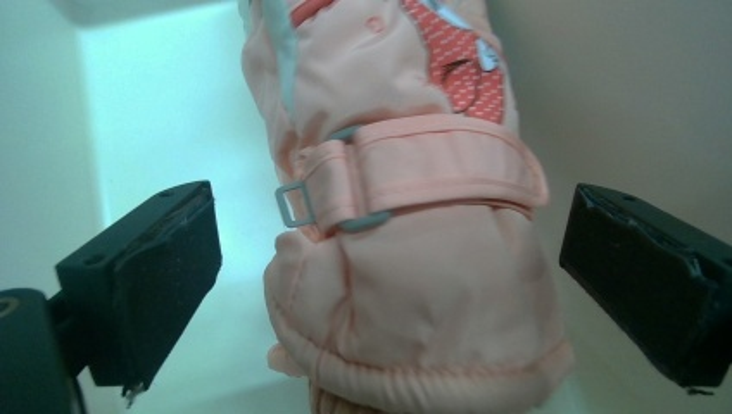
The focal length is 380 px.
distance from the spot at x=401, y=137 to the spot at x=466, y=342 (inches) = 2
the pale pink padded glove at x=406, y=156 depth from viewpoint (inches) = 3
